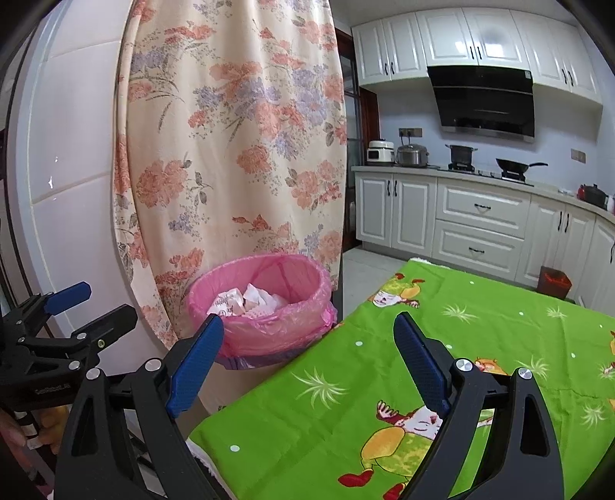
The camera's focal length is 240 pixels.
Question: Compute the depth of the green tablecloth at 371,372 in camera coordinates. Use cm. Number only. (Use "absent" if it's out of view.)
Answer: 28.6

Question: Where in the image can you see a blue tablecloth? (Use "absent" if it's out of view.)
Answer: absent

Question: Estimate the distance between the camera and the spot at pixel 208,172. Use cm. Number only.
Answer: 47.8

